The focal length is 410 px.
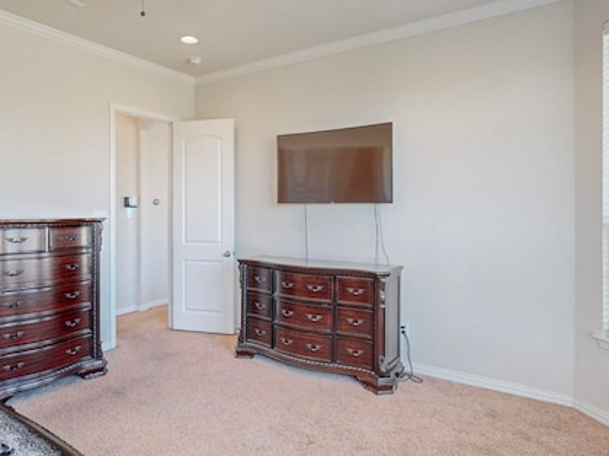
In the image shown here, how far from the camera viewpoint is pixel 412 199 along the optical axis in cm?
336

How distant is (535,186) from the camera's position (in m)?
2.88

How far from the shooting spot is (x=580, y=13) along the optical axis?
2.64m

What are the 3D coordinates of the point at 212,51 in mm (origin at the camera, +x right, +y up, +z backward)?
(-884, 1698, -3808)

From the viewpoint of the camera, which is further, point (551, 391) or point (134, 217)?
point (134, 217)

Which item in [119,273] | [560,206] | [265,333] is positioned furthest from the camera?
[119,273]

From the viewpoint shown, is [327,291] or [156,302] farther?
[156,302]

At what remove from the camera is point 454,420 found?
8.62 feet

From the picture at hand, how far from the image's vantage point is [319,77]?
379 cm

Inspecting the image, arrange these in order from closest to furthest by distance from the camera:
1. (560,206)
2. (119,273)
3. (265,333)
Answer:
(560,206) < (265,333) < (119,273)

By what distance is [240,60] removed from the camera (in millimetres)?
4056

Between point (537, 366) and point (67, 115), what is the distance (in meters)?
4.24

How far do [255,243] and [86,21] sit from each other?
8.06ft

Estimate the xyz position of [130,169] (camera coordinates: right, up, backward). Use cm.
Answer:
(-226, 77, -517)

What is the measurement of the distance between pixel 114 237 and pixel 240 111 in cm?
182

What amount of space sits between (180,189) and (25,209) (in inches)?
58.4

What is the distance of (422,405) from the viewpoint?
2825 mm

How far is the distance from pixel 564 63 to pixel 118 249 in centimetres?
489

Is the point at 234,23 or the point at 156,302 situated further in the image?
the point at 156,302

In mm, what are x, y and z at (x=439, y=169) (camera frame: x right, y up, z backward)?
(1072, 475, -3237)

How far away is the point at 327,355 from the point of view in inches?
127

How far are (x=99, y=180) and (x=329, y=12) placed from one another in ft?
8.29

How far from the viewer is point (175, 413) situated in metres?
2.67
